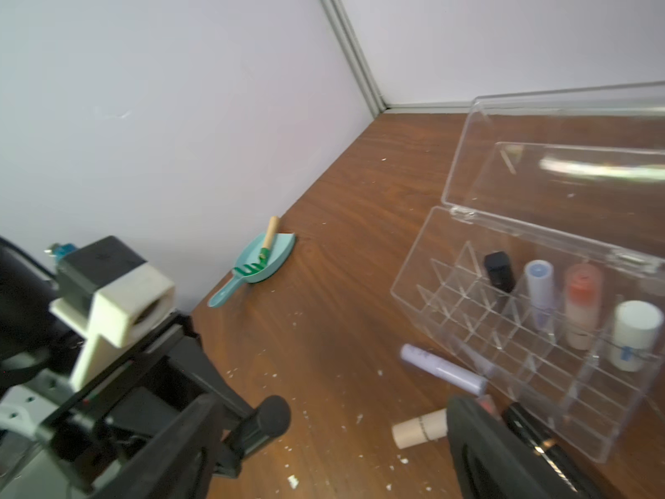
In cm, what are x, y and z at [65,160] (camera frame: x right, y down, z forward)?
(-47.9, -14.9, 47.7)

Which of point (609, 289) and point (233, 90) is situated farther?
point (233, 90)

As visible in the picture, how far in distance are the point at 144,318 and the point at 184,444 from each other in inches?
4.19

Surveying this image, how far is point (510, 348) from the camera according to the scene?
275 mm

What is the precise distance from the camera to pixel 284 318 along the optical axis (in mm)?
468

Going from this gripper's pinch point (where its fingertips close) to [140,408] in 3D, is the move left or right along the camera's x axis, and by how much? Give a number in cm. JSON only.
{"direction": "left", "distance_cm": 11.2}

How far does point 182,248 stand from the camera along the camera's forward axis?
631 millimetres

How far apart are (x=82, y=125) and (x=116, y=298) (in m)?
0.531

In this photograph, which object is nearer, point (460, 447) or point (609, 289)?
point (460, 447)

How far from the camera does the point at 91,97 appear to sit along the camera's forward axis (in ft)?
1.542

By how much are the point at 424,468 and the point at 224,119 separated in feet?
2.122

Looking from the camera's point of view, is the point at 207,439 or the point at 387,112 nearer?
the point at 207,439

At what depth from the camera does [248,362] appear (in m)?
0.448

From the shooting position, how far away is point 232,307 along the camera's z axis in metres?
0.571

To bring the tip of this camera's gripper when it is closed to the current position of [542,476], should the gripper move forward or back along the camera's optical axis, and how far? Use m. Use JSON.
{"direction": "back", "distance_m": 0.033}

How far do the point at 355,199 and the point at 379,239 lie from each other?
0.451ft

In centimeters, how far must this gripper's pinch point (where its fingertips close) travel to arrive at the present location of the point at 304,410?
29.1

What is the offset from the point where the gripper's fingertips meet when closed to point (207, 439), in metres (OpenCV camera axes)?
(-0.035, 0.004, -0.011)

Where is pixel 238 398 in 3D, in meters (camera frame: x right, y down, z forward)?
(-0.065, 0.096, 0.190)

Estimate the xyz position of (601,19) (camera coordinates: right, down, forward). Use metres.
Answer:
(0.314, -0.252, 0.338)

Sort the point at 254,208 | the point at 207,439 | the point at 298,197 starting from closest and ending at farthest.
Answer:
the point at 207,439, the point at 254,208, the point at 298,197

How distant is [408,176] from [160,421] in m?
0.494

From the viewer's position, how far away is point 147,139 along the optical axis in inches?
21.00

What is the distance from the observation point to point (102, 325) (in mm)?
138

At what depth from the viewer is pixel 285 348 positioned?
0.428 m

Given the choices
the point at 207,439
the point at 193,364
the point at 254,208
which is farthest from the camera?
the point at 254,208

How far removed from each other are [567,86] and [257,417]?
0.550 m
